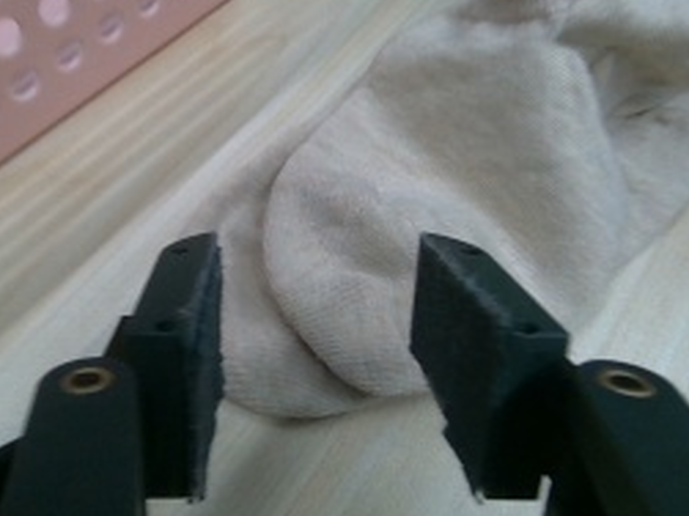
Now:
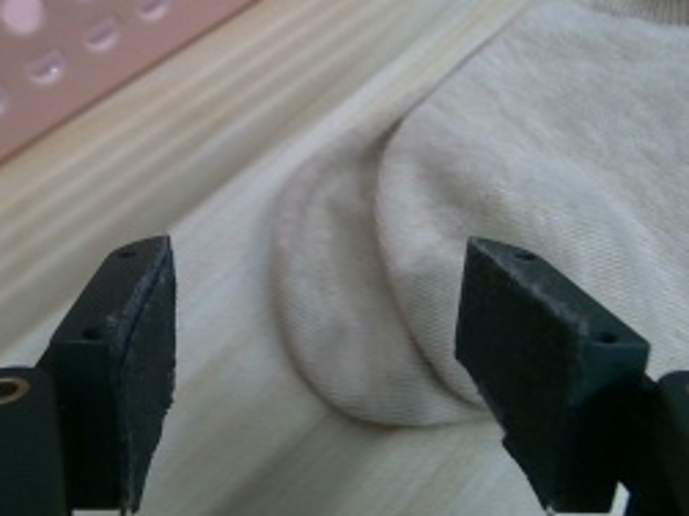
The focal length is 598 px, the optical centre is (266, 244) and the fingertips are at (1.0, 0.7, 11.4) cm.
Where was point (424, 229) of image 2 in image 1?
[309, 248]
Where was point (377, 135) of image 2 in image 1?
[268, 171]
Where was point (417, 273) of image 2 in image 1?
[298, 288]
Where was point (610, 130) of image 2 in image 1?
[462, 147]
